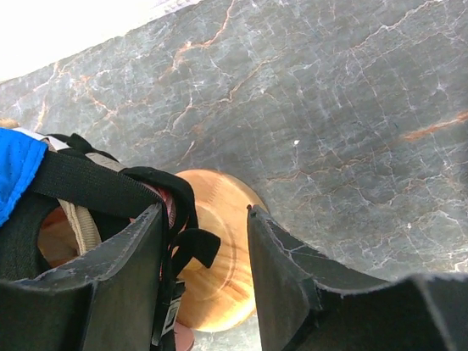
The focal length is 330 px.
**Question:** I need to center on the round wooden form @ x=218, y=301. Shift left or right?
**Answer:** Right

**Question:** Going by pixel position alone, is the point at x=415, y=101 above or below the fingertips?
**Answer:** Above

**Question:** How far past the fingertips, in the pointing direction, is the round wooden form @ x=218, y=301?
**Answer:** 21 mm

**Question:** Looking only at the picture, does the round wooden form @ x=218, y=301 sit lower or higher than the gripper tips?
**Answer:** Lower

